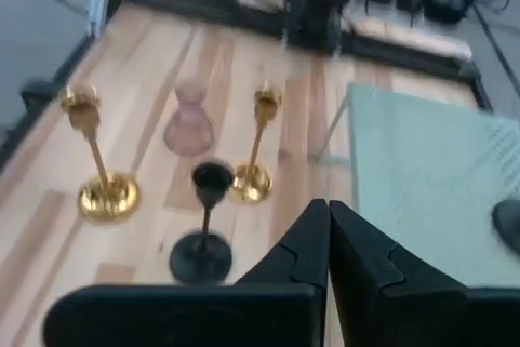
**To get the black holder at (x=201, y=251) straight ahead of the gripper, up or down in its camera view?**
down

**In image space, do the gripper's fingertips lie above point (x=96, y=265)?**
yes

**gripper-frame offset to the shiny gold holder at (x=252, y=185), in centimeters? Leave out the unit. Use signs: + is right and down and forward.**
[-6.8, 14.6, 32.8]

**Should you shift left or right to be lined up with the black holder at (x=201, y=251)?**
left

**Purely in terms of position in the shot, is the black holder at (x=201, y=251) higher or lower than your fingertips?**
lower

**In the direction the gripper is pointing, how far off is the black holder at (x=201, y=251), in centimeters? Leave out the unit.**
22.6

